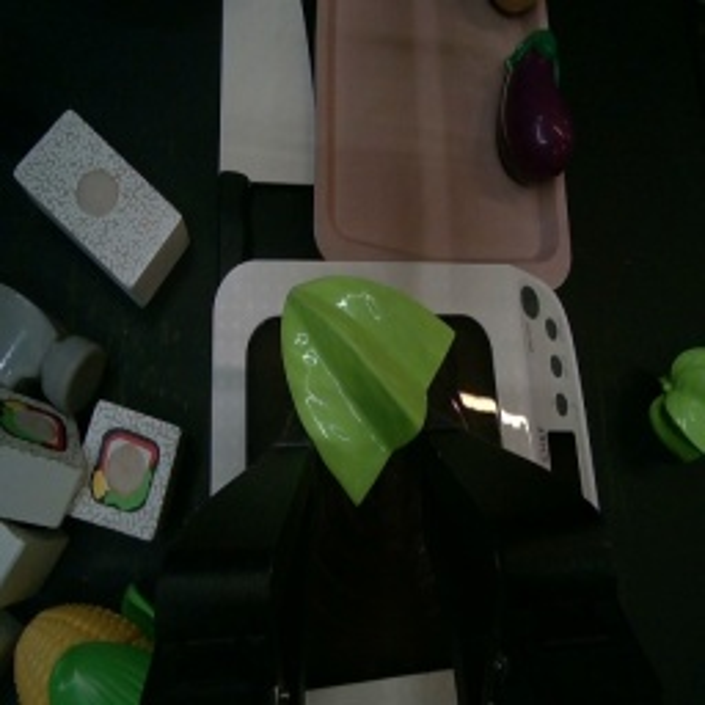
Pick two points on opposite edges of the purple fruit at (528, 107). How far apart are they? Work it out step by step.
Physical size ≈ 3.2 cm
Edge pixels: (502, 107), (565, 107)
Apparent size = 565 − 502 = 63 px
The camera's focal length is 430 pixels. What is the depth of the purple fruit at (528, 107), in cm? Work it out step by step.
Distance from the camera = focal length × physical size ÷ apparent size = 430 × 3.2 ÷ 63 = 21.8 cm
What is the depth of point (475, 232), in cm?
23.7
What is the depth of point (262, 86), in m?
0.234
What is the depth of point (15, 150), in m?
0.208
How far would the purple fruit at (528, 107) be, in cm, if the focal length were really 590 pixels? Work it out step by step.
Distance from the camera = focal length × physical size ÷ apparent size = 590 × 3.2 ÷ 63 = 30.0 cm
